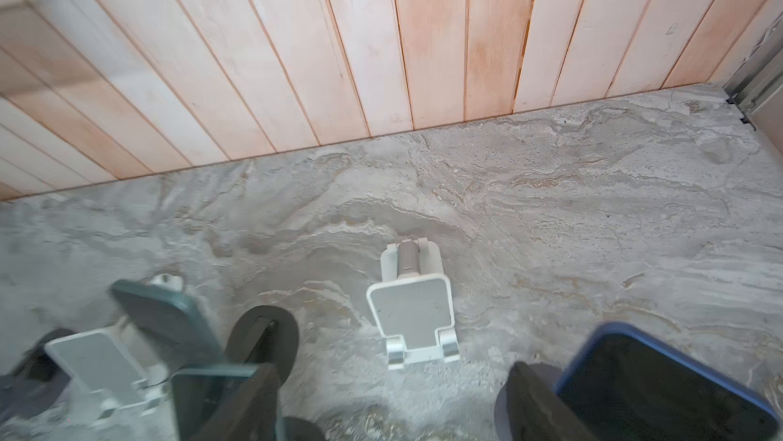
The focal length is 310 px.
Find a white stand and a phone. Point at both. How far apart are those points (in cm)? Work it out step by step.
White stand: at (411, 301), depth ~ 25.2 cm
Phone: at (676, 420), depth ~ 14.7 cm
Offset across the image ~ 12.0 cm
Depth offset = 25.2 - 14.7 = 10.5 cm
Distance = sqrt(offset across the image**2 + depth offset**2) = sqrt(12.0**2 + 10.5**2) = 15.9 cm
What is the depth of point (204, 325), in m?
0.21
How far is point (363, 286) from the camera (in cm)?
34.6
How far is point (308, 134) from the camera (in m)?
0.46
